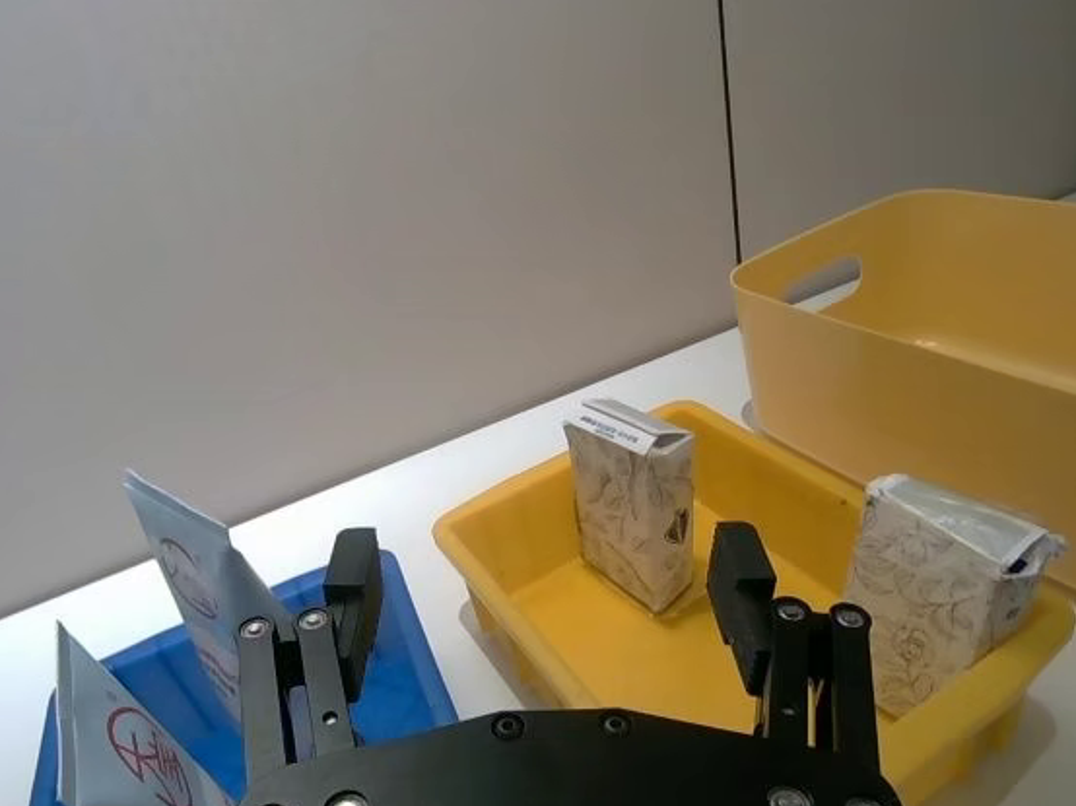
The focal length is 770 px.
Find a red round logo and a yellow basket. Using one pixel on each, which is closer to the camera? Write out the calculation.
Red round logo: at (142, 748), depth ≈ 23.0 cm
Yellow basket: at (1018, 323), depth ≈ 48.8 cm
Comparison: 23.0 < 48.8
Closer: red round logo
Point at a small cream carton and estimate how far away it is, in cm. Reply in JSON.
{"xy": [944, 573], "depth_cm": 27.4}
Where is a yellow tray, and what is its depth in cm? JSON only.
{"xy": [587, 647], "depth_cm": 38.6}
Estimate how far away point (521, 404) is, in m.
0.634
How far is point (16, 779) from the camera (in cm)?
39.6
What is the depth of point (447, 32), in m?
0.471
